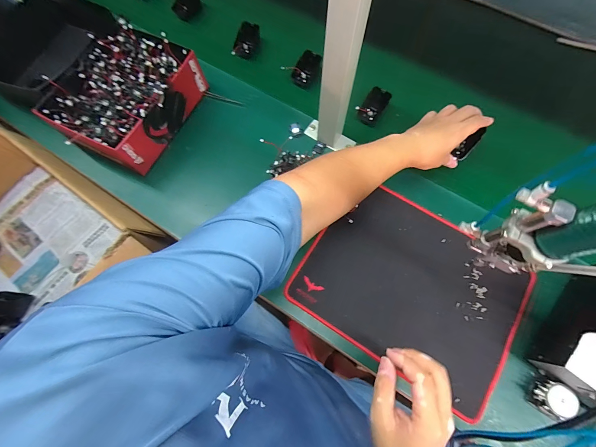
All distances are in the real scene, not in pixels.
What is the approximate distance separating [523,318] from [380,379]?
0.964 ft

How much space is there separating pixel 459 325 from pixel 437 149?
28.2 centimetres

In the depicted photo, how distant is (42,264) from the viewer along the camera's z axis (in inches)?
21.96

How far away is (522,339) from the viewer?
1.476ft

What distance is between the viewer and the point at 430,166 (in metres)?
0.482

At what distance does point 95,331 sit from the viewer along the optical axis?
0.584 ft

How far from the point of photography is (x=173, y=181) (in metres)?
0.567

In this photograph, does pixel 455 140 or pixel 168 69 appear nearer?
pixel 455 140

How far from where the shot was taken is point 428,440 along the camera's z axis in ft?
0.968

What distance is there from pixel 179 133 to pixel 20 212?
1.168ft

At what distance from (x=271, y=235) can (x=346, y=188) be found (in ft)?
0.440

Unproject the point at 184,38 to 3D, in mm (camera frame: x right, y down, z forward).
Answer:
(-242, -394, 615)

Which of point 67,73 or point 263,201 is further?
point 67,73

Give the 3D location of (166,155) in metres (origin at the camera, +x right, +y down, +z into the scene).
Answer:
(-0.261, -0.135, 0.569)

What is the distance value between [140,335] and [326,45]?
0.381 meters

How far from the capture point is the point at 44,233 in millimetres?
573

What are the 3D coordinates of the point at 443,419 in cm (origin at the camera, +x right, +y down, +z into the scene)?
(15.2, 20.5, 30.2)

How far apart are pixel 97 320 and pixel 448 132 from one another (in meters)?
0.494

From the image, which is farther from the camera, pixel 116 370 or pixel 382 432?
pixel 382 432

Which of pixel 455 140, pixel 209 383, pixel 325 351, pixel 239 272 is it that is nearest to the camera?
pixel 209 383

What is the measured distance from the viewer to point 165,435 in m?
0.170

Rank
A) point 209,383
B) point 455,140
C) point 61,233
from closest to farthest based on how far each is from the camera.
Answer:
point 209,383 < point 455,140 < point 61,233

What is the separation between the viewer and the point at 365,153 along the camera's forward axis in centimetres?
39.8
